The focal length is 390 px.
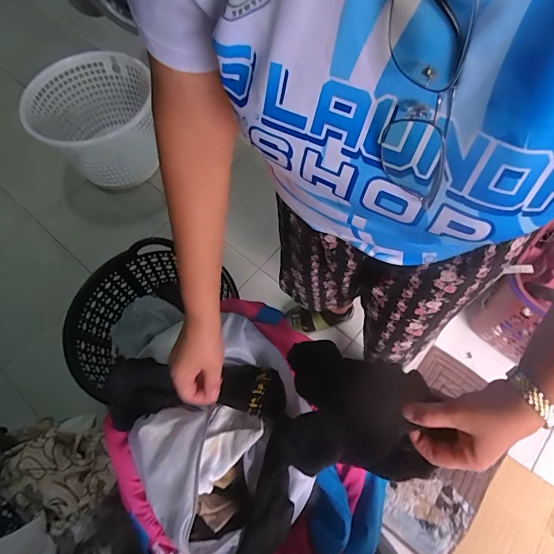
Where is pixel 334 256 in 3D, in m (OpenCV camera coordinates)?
(0.094, -0.035, 0.641)

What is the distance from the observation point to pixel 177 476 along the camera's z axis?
1.772 feet

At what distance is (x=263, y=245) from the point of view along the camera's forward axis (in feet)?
4.493

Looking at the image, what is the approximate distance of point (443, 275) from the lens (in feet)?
1.742

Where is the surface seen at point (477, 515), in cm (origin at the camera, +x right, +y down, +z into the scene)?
(53.5, 63.5, 107.8)

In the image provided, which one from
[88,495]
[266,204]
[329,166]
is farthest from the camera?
[266,204]

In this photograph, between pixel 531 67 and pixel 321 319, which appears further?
pixel 321 319

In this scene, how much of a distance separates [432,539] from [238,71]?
4.037 ft

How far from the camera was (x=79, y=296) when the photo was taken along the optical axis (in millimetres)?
1070

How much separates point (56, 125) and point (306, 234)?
1.286 m

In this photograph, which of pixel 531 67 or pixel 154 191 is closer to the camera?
pixel 531 67

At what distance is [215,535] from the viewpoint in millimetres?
541

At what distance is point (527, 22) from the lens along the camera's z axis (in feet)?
0.560

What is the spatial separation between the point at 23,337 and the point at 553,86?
1783 mm

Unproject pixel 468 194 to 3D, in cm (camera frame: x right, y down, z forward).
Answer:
(11.9, -5.1, 24.1)

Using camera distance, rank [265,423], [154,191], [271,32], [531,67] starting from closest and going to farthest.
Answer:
[531,67], [271,32], [265,423], [154,191]

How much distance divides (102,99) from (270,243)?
0.930 m

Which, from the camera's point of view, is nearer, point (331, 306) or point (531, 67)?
point (531, 67)

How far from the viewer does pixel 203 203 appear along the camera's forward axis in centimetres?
42.6

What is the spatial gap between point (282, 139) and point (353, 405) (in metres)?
0.359

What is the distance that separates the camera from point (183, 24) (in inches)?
10.59

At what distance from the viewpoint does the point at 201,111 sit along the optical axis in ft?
1.196

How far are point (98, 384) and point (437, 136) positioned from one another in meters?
1.046
